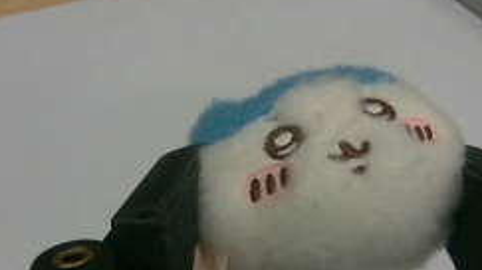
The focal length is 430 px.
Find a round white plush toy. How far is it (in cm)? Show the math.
Location: (330, 155)
Edge pixels: (201, 194), (461, 166)
Size in the image = sqrt((461 - 201)**2 + (194 - 166)**2) = 262 px
Actual size ~ 4.9 cm
Distance = focal length * actual size / size in the image = 430 * 4.9 / 262 = 8.0 cm
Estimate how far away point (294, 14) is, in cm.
33.7
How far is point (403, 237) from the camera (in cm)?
7.4
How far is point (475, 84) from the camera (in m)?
0.29
